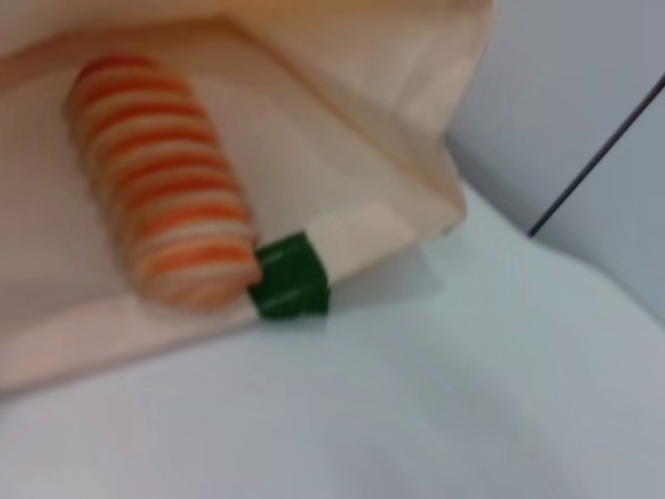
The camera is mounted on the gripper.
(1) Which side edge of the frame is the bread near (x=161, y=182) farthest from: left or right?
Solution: right
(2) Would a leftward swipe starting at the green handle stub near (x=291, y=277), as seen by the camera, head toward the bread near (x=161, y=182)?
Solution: yes
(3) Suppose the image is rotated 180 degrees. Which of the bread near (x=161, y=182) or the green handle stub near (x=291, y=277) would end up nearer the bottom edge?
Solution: the bread
